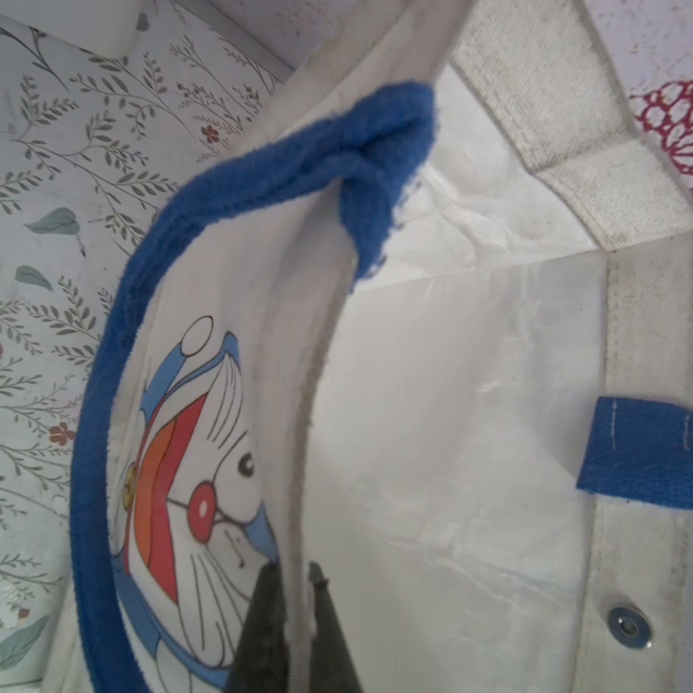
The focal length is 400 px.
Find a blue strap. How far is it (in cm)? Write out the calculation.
Position in the image: (648, 445)
Edges: (641, 500), (659, 402)
Apparent span = sqrt((659 - 641)**2 + (500 - 402)**2) = 100 px
Physical span ~ 3.9 cm
Distance = focal length * physical span / apparent span = 400 * 3.9 / 100 = 15.6 cm
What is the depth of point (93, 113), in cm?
29.0
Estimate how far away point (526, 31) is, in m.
0.111
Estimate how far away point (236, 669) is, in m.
0.063
